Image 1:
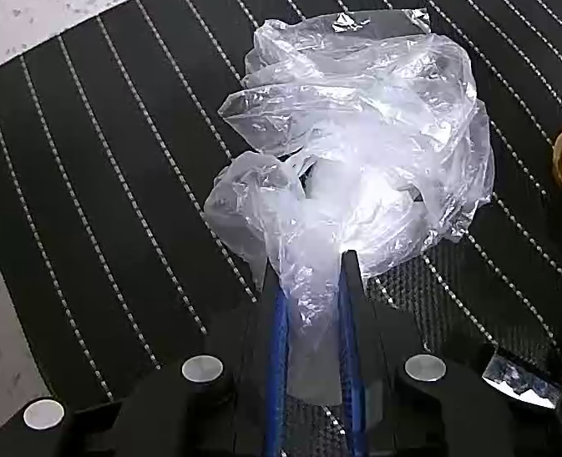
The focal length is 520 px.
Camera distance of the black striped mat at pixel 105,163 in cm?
19.0
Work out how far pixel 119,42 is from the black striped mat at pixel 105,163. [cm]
5.8
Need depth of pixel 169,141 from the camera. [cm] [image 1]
19.4
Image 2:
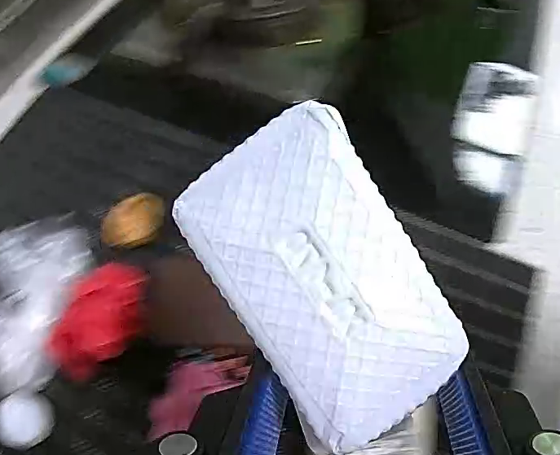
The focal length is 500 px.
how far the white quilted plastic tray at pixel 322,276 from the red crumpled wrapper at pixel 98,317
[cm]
18.9
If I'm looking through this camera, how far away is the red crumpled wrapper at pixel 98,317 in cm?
24.8
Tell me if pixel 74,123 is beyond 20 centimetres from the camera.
Yes.
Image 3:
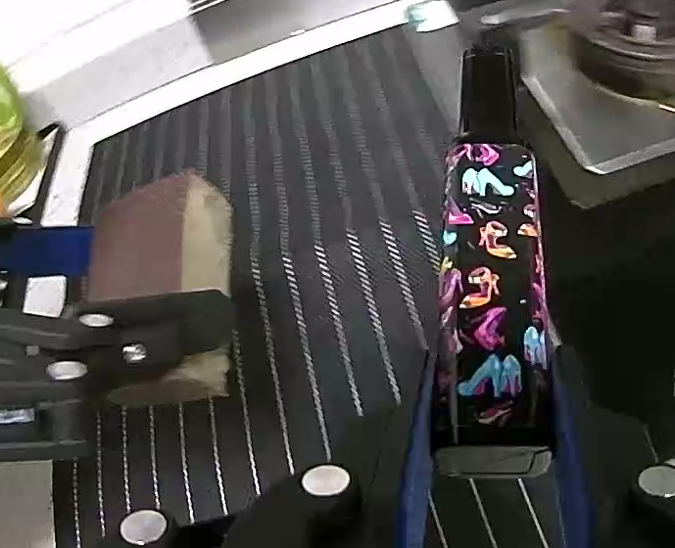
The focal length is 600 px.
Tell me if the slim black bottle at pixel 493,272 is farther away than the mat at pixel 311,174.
No.
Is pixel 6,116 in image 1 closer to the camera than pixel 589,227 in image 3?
Yes.
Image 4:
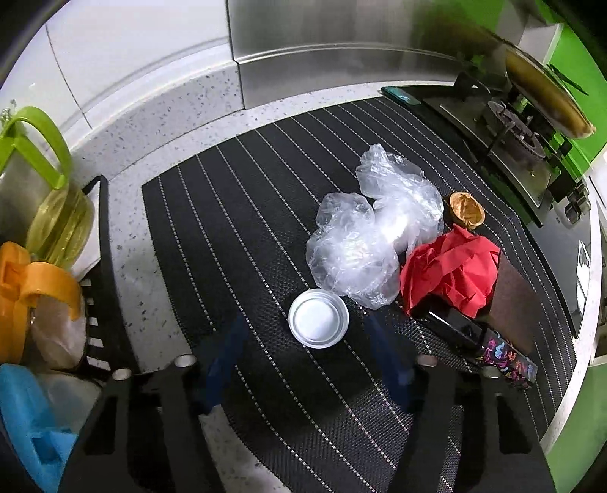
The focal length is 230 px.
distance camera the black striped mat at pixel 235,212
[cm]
15.8
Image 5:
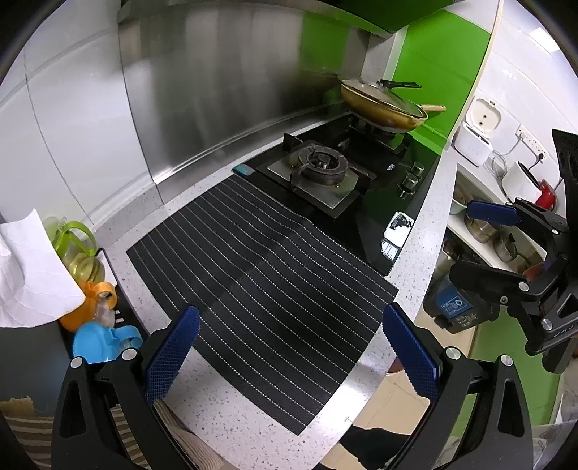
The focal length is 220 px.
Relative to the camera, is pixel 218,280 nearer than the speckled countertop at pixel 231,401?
No.
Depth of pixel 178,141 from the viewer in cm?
37.1
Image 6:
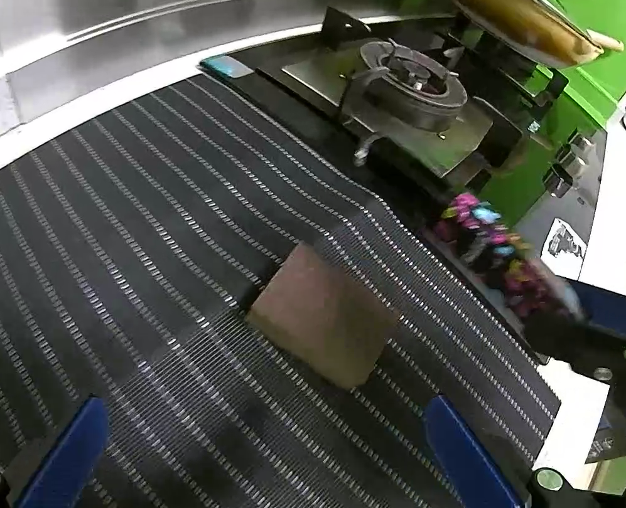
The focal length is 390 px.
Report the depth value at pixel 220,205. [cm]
25.7
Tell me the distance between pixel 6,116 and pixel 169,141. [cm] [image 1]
7.6
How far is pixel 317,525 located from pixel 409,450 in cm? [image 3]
2.2
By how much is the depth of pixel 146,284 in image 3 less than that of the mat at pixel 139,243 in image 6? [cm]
3.7
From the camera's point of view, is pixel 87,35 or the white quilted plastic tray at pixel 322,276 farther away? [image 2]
pixel 87,35
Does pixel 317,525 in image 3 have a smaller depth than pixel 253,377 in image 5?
Yes.
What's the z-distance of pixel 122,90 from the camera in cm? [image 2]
39.8
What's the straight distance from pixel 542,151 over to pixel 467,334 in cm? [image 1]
8.6
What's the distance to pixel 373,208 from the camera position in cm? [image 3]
36.2
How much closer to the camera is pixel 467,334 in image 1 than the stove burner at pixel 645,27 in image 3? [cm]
14.9
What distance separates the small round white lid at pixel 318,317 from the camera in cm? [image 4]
12.1
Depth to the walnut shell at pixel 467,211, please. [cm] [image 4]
15.9
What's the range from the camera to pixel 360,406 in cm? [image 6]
20.6
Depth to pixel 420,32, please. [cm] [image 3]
45.2
